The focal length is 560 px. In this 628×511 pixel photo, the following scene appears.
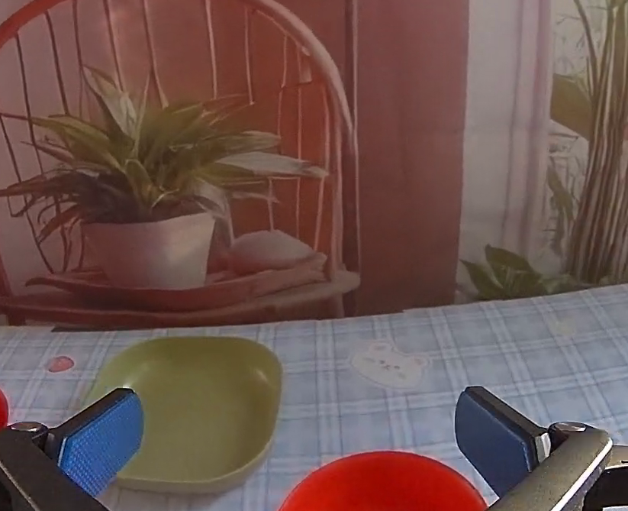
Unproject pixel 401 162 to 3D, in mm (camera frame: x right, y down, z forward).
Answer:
(90, -95, 574)

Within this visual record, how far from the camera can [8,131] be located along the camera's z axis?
518mm

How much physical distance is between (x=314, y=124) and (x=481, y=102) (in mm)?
169

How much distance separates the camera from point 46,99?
1.662 feet

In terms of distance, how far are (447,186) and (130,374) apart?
14.53 inches

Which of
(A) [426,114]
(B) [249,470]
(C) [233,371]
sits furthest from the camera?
(A) [426,114]

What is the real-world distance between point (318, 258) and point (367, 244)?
0.183ft

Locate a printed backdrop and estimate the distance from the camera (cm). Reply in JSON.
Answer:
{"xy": [172, 33], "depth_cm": 48.5}

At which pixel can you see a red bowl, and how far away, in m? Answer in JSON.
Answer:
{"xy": [378, 499], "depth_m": 0.326}

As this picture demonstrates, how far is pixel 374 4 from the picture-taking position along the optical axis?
1.590 feet

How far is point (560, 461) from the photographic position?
0.079m

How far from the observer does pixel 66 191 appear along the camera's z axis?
56.0 centimetres

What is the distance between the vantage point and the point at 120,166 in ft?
1.806

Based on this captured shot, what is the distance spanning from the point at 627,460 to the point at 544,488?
0.024m

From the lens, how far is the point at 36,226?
580 millimetres

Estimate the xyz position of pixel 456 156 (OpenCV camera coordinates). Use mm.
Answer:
(148, -102, 574)

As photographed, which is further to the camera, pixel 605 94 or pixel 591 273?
pixel 591 273

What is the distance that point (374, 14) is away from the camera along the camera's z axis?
0.490 metres

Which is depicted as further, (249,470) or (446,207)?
(446,207)
